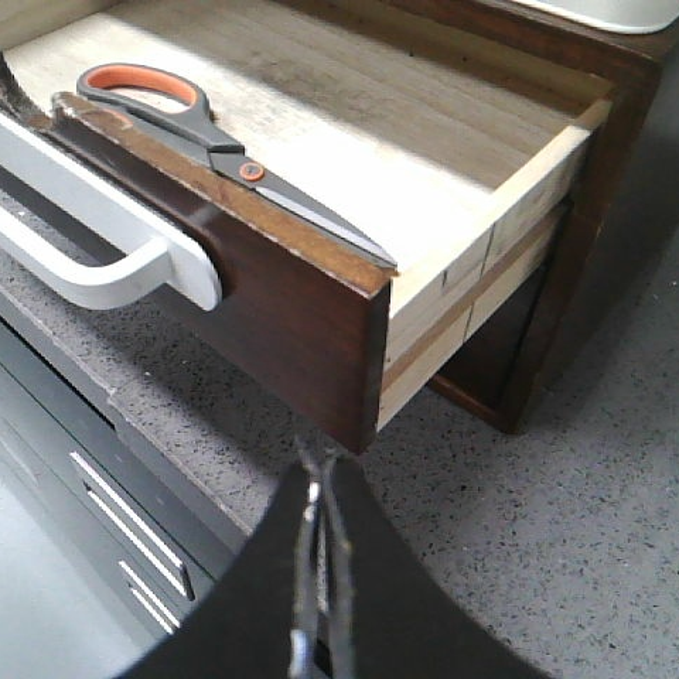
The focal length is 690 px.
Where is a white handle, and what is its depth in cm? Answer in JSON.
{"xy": [161, 255], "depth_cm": 22.4}
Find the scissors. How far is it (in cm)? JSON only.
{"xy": [187, 130], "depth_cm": 32.2}
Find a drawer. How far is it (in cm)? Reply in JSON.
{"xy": [442, 137], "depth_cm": 33.3}
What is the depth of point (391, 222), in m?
0.294
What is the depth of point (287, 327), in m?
0.208
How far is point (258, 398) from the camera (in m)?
0.375
